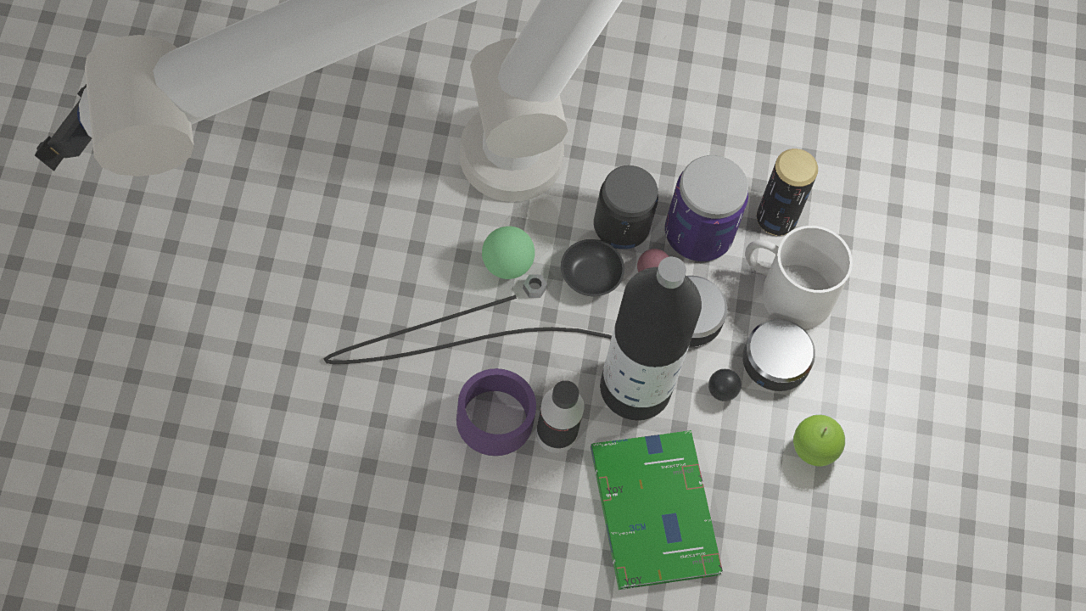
Q1. Would you say the surface at (587, 56) sits under 400 centimetres away from the camera? Yes or no?
A1. Yes

Q2. Need depth of the bowl seen at (592, 267) from the camera.
A2. 234 centimetres

Q3. How much distance separates the camera from the ball seen at (724, 384)?
A3. 224 centimetres

Q4. I'd like the distance from the camera to the jar seen at (626, 207).
A4. 227 centimetres

